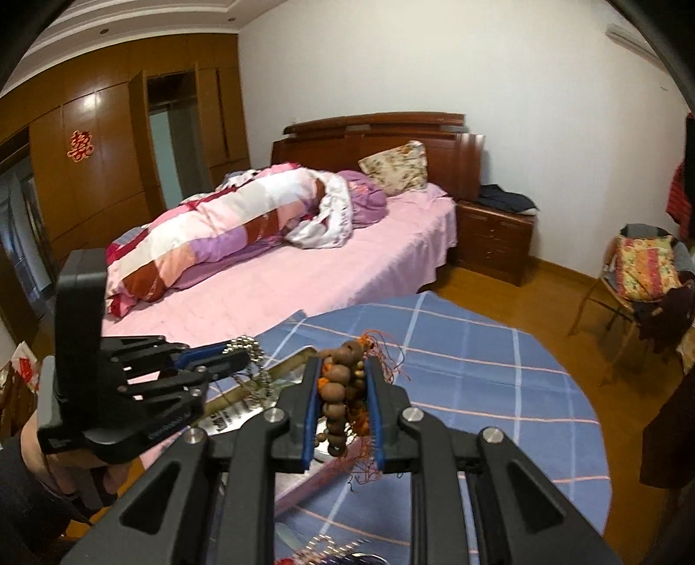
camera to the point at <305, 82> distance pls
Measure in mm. about 1956 mm
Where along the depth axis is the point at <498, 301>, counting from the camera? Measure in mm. about 1381 mm
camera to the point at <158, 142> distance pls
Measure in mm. about 2431 mm
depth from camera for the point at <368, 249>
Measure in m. about 1.040 m
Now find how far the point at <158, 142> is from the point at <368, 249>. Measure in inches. about 132.2 in
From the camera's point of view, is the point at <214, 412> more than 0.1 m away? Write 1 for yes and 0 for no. 1
